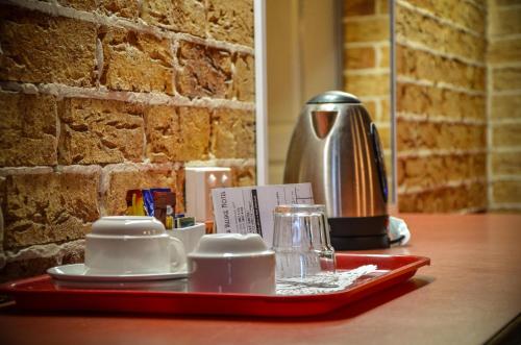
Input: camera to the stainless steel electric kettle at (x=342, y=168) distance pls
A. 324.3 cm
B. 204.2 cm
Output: B. 204.2 cm
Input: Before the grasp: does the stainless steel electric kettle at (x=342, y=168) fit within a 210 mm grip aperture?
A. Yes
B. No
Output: A. Yes
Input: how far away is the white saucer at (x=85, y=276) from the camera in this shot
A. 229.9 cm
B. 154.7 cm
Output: B. 154.7 cm
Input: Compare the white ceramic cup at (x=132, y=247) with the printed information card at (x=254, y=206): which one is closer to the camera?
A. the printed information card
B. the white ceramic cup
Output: B. the white ceramic cup
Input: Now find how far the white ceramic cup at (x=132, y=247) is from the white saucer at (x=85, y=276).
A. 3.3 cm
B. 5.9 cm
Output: B. 5.9 cm
